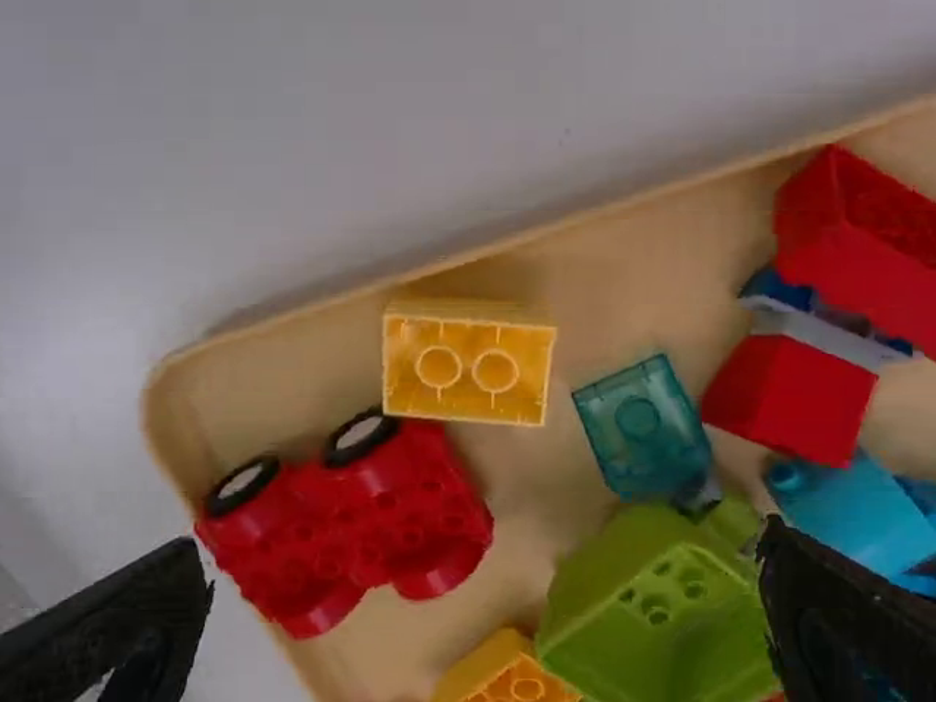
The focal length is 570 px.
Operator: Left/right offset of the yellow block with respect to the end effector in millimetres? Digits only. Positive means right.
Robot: -4
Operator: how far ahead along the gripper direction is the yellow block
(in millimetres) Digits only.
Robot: 78
